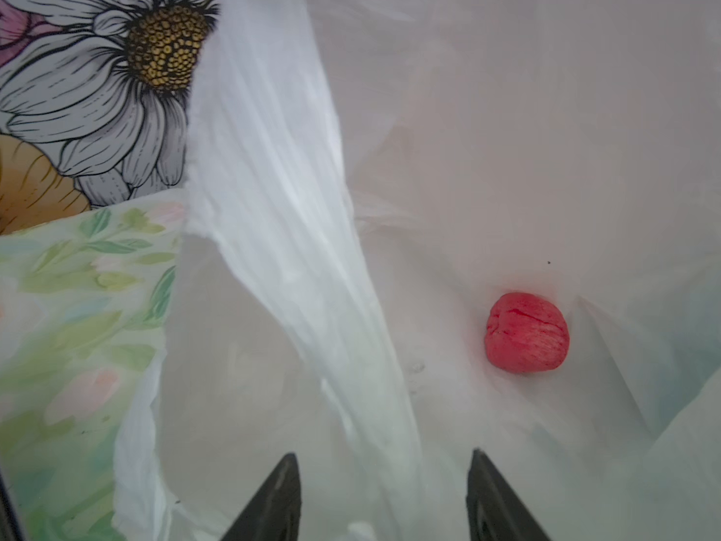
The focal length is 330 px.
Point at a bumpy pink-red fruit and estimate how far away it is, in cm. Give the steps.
Pixel: (527, 329)
Edges: (522, 372), (534, 295)
Size in pixels = √((534 − 522)² + (372 − 295)²) = 78 px
Real size ≈ 6.4 cm
Distance = focal length × real size ÷ size in pixels = 330 × 6.4 ÷ 78 = 27.1 cm
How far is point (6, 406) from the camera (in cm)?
22.2
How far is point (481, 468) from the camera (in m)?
0.082
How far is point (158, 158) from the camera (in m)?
0.433
